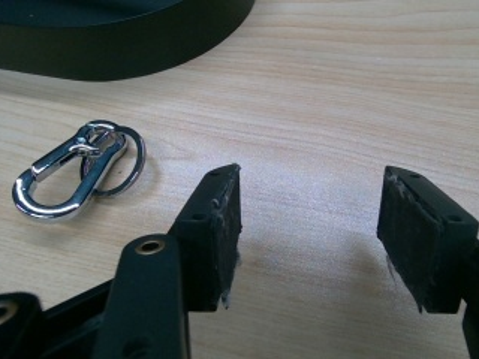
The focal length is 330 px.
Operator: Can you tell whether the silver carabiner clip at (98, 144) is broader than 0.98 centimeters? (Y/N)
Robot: Y.
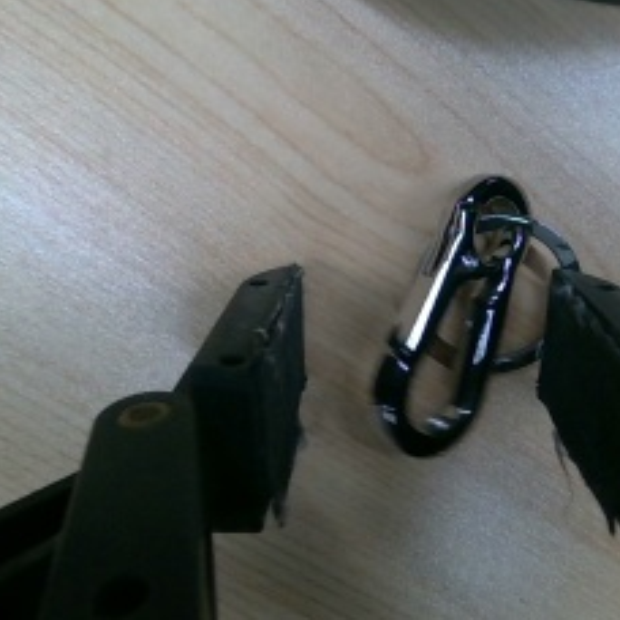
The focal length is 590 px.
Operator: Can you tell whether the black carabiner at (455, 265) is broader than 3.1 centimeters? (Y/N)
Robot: N.
